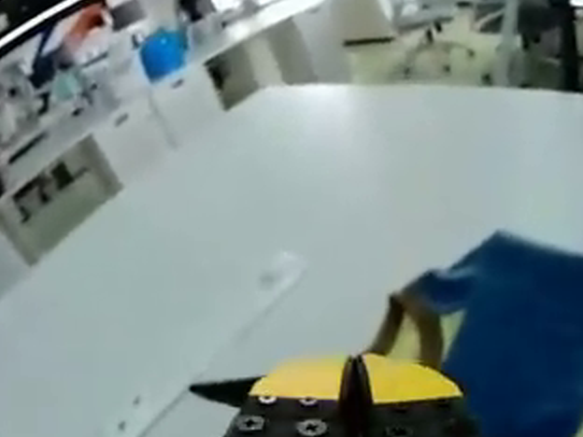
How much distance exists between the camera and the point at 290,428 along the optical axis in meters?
0.072

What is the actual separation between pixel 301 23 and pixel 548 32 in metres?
1.700

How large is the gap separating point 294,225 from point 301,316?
14.9 cm

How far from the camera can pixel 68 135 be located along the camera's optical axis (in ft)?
6.957

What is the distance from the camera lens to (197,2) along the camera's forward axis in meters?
3.376

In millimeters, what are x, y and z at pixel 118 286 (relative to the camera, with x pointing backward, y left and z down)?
(-543, 257, 102)

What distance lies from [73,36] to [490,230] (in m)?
6.352

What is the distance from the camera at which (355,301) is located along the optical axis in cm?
36.0

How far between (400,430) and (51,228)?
3.984 metres

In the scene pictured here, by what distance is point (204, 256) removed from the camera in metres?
0.517

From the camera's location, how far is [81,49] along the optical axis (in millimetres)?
4664

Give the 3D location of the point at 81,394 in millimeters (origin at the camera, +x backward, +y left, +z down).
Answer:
(-395, 258, 211)

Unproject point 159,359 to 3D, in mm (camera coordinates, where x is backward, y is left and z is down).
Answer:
(-397, 146, 152)

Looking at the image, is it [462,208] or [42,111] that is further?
[42,111]

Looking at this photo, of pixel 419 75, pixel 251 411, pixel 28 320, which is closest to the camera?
pixel 251 411

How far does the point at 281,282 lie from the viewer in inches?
16.57

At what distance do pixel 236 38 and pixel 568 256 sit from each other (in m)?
2.703

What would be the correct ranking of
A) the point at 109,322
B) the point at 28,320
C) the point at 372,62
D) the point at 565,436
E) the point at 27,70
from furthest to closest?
1. the point at 27,70
2. the point at 372,62
3. the point at 28,320
4. the point at 109,322
5. the point at 565,436

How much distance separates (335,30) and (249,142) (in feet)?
8.236

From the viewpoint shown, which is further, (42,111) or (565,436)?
(42,111)

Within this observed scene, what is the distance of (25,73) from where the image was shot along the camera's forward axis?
14.914ft

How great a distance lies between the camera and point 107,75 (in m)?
2.003

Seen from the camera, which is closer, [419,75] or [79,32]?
[419,75]
